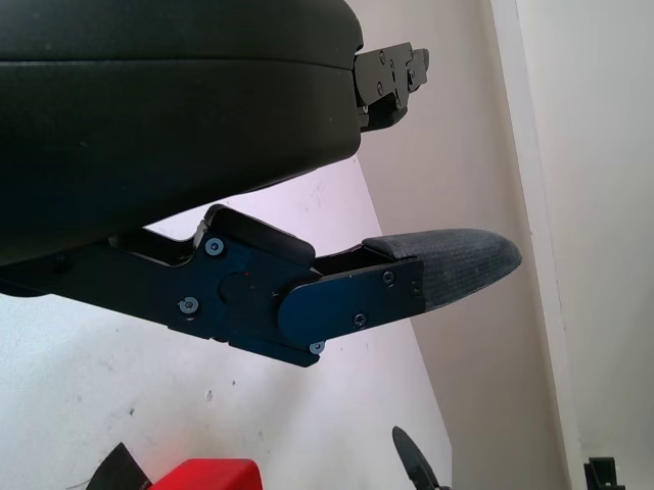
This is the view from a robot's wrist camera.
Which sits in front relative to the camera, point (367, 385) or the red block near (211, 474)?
The red block near (211, 474)
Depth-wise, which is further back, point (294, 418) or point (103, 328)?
Point (294, 418)
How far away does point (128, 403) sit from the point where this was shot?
Approximately 0.178 m
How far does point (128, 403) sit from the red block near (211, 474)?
Approximately 0.049 m
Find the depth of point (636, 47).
Approximately 0.476 m
